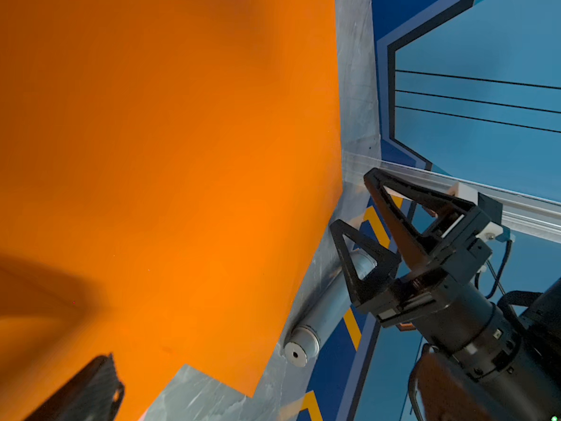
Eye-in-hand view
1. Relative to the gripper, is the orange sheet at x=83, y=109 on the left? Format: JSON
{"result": true}
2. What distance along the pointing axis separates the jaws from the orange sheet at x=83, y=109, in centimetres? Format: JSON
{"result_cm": 2.3}
